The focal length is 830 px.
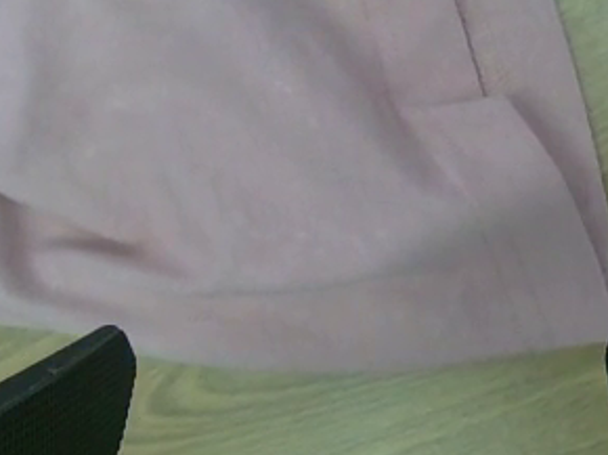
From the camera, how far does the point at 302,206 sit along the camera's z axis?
251 mm

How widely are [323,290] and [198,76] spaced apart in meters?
0.076

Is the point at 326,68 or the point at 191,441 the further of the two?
the point at 191,441

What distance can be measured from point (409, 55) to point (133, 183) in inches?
3.84

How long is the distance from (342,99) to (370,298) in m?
0.060

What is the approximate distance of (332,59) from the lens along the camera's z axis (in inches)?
9.52

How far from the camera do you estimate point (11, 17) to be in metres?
0.277

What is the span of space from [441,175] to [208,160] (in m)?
0.073

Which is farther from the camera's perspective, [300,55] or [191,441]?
[191,441]

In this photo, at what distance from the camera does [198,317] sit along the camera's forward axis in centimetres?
26.7

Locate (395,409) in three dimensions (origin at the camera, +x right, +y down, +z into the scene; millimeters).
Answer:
(28, 55, 249)

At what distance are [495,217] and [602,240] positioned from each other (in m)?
0.030

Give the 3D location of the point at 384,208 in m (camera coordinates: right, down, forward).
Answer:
(0.024, -0.006, 0.242)

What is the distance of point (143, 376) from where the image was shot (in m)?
0.277

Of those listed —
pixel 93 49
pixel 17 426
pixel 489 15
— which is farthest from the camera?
pixel 93 49

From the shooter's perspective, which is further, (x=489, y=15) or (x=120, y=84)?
(x=120, y=84)

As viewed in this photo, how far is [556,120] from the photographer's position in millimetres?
222

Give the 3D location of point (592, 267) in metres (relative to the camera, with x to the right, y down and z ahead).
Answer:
(0.081, 0.011, 0.223)

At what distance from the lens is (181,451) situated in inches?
10.85

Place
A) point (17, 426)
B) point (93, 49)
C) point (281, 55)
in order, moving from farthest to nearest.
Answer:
point (93, 49)
point (281, 55)
point (17, 426)

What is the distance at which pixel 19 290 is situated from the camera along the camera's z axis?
0.942 ft

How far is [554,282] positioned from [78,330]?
15.7 cm

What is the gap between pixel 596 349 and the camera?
8.89 inches
